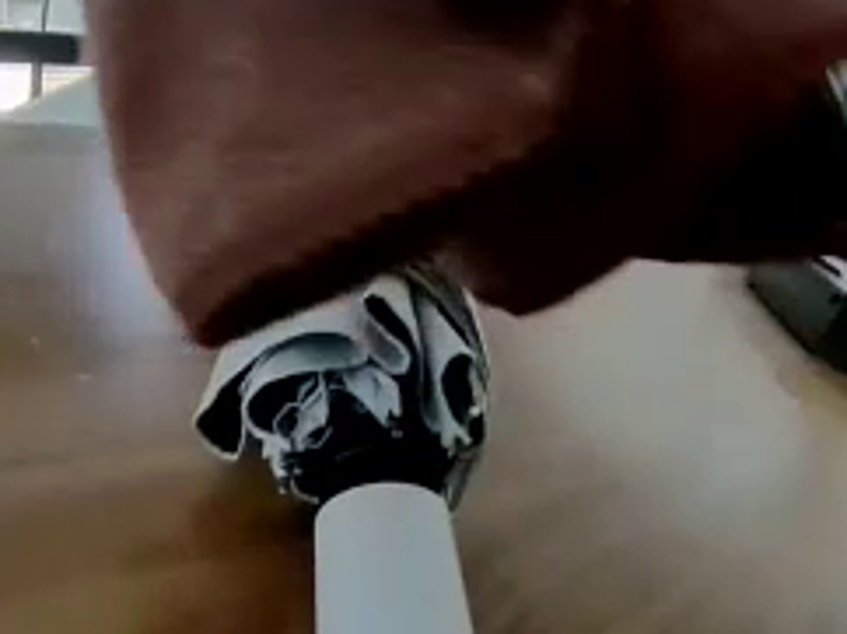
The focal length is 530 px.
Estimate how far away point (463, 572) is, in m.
0.15
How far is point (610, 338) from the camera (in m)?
0.33
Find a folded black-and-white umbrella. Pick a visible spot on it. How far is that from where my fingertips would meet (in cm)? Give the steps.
Where the fingertips would meet: at (442, 633), depth ~ 11.0 cm
Folded black-and-white umbrella: at (351, 415), depth ~ 10.3 cm
Forward = object depth - fingertip depth = 10.3 - 11.0 = -0.7 cm
Right of the fingertips ~ -1.9 cm
Down from the fingertips ~ -4.9 cm
Straight-line distance = sqrt(forward**2 + right**2 + down**2) = sqrt((-0.7)**2 + (-1.9)**2 + (-4.9)**2) = 5.3 cm
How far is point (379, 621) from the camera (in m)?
0.08
